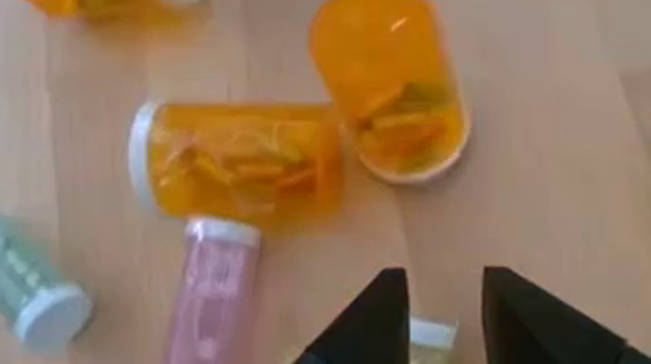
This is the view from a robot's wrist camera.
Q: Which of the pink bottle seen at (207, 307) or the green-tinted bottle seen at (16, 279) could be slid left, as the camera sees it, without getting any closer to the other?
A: The green-tinted bottle.
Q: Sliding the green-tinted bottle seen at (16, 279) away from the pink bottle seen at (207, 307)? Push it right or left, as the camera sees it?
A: Left.
